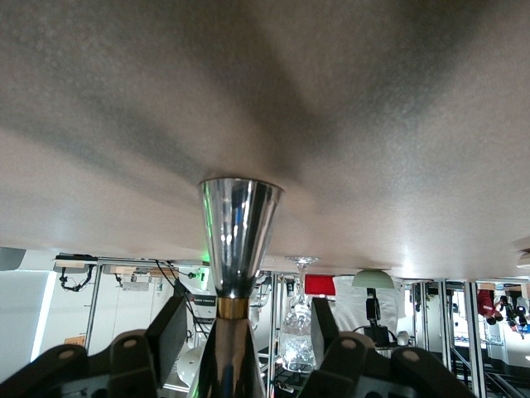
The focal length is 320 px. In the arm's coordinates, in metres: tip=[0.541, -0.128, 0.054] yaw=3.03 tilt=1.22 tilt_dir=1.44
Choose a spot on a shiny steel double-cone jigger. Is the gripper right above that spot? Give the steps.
Shiny steel double-cone jigger: pixel (236, 249)
Where the gripper would land: (252, 205)
Offset right in the image: about -0.003 m
Offset up in the image: about 0.045 m, ignoring height (the point only appears below the landing spot because of the viewpoint)
Image right, in the arm's axes = (cos(yaw), sin(yaw)) = (cos(3.03), sin(3.03)) = (-0.994, 0.111)
Image up, in the arm's axes = (-sin(yaw), cos(yaw)) = (-0.111, -0.994)
Move = offset right * image right + offset up * image up = -0.003 * (-0.994, 0.111) + 0.045 * (-0.111, -0.994) = (-0.002, -0.045) m
New position = tip + move = (0.541, -0.128) + (-0.002, -0.045) = (0.539, -0.173) m
Distance to move = sqrt((-0.002)^2 + (-0.045)^2) = 0.045 m
Lined up (within 0.02 m)? 0.045 >= 0.02, so no
